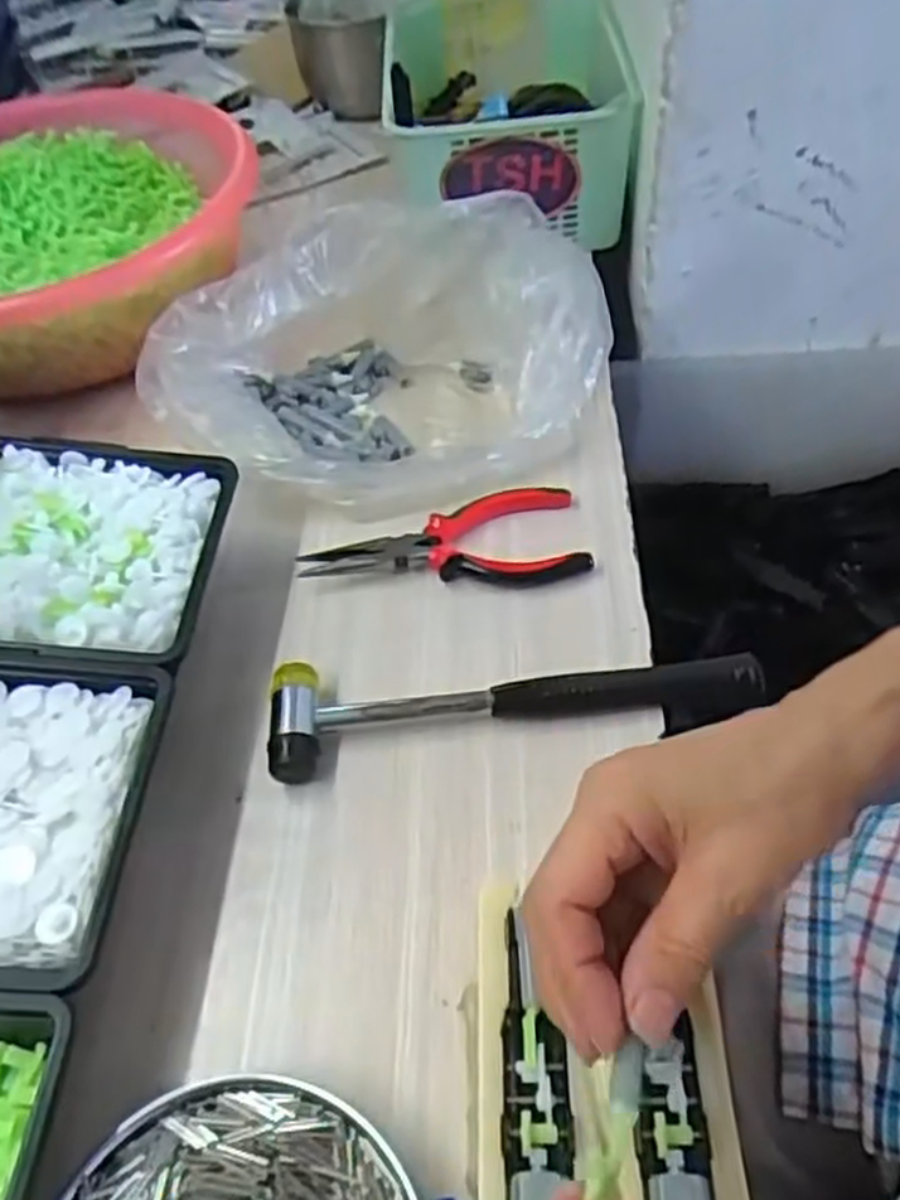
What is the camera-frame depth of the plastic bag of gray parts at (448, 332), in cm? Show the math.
Edges: (145, 406), (595, 266)
Real span parallel to the image plane ≈ 29.6 cm
Span in the image = √((595 - 145)² + (406 - 266)²) = 471 px
Focal length ≈ 910 px
Distance = focal length × real span / span in the image = 910 × 29.6 / 471 = 57.2 cm
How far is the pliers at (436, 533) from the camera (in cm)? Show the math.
Edges: (309, 576), (586, 552)
Real span parallel to the image plane ≈ 15.8 cm
Span in the image = √((586 - 309)² + (576 - 552)²) = 278 px
Distance = focal length × real span / span in the image = 910 × 15.8 / 278 = 51.7 cm
